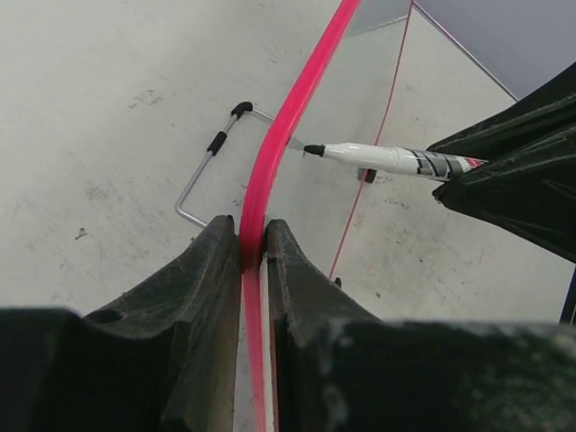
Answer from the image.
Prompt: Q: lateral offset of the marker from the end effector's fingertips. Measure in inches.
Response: Maybe 2.6 inches to the right.

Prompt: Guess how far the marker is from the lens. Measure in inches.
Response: Looks like 6.9 inches.

